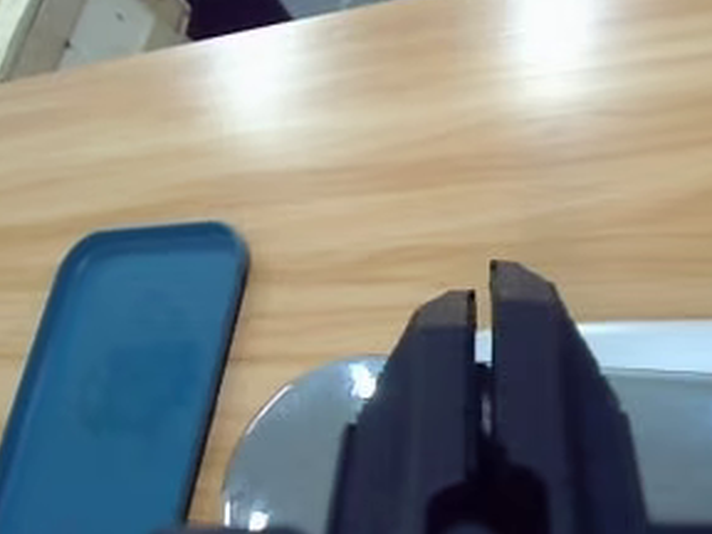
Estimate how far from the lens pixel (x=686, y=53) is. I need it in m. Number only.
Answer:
0.383
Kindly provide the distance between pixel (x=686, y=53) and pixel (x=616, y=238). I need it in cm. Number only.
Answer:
11.0
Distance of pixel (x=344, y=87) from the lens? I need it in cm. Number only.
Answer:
50.2
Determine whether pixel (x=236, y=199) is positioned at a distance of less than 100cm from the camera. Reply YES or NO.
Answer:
YES
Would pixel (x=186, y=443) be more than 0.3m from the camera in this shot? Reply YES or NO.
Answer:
YES
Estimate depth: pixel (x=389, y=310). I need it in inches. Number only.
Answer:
16.2
